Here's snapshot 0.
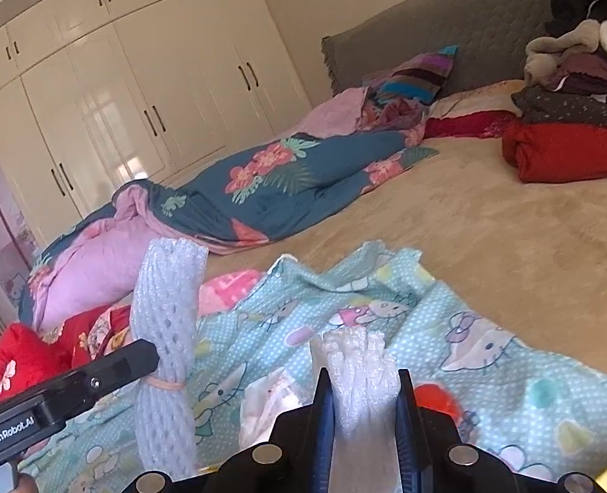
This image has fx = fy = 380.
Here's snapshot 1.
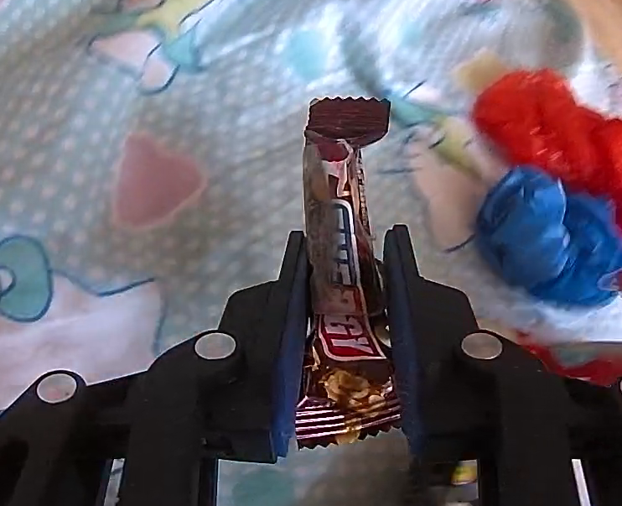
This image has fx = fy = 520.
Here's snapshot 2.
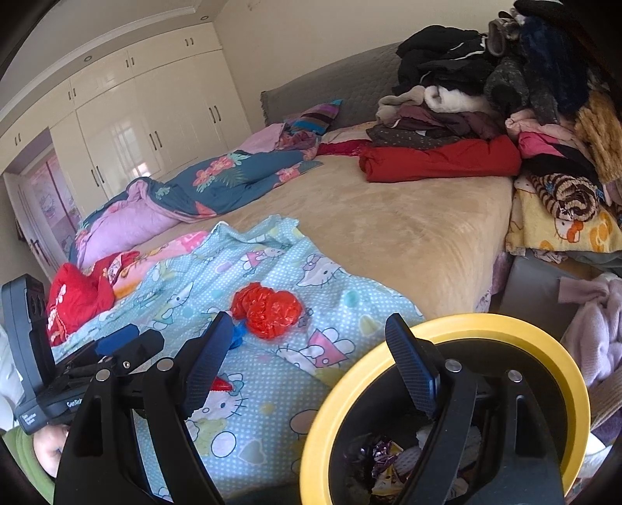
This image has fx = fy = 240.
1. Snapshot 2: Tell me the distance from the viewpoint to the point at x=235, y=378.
0.254 meters from the camera.
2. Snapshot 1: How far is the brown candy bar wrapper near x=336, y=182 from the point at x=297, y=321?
Roughly 0.034 meters in a straight line.
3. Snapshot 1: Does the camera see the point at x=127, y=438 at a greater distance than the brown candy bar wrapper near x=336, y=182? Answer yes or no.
no
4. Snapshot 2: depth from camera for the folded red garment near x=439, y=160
The camera is 0.565 meters from the folded red garment near x=439, y=160.
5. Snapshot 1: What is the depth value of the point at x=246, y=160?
Depth: 0.173 meters.
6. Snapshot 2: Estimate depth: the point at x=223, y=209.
Looks like 0.896 meters.
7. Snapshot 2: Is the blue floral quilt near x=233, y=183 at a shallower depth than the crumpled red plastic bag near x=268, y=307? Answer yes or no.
no
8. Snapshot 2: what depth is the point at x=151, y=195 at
It's roughly 1.046 meters from the lens.
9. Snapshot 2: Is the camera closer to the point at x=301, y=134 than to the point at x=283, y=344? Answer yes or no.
no
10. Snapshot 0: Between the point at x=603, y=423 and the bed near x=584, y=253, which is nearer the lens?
That's the point at x=603, y=423.
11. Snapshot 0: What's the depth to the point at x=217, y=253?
Close to 1.068 meters.
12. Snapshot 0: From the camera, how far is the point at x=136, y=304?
Approximately 0.190 meters.
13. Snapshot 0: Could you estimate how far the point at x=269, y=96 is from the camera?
Roughly 2.916 meters.
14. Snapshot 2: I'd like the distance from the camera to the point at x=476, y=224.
Maybe 0.393 meters.
